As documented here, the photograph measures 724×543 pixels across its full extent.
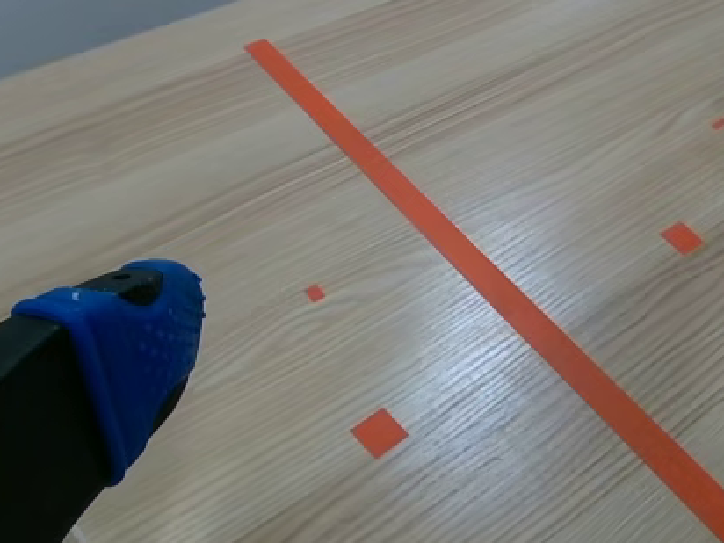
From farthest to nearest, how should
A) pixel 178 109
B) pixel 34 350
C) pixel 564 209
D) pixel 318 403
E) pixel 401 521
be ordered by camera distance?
pixel 178 109
pixel 564 209
pixel 318 403
pixel 401 521
pixel 34 350

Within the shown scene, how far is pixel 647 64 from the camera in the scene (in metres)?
0.508

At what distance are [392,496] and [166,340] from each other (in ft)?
0.755

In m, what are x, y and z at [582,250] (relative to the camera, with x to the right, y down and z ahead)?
(0.129, -0.012, 0.394)

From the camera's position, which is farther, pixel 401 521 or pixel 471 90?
pixel 471 90

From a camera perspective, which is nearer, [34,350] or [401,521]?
[34,350]

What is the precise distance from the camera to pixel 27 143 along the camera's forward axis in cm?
47.2

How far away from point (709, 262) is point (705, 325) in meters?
0.047

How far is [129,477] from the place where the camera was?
322 millimetres

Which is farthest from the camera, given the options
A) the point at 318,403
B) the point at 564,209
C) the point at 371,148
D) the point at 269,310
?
the point at 371,148

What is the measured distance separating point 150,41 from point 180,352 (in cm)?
49.6

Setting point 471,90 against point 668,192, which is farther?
point 471,90

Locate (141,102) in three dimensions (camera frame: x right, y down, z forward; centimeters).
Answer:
(-15.3, -11.8, 49.5)

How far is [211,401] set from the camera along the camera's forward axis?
0.345 m

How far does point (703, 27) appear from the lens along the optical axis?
537 millimetres

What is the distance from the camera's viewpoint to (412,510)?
0.998ft

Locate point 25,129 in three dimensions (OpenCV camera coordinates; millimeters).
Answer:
(-224, -95, 480)

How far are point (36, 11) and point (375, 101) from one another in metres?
0.992

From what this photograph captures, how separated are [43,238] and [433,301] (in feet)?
0.756

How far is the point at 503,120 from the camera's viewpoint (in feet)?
1.543

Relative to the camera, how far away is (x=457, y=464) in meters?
0.316

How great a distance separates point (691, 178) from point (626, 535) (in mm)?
243

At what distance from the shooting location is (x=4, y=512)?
7.8 cm
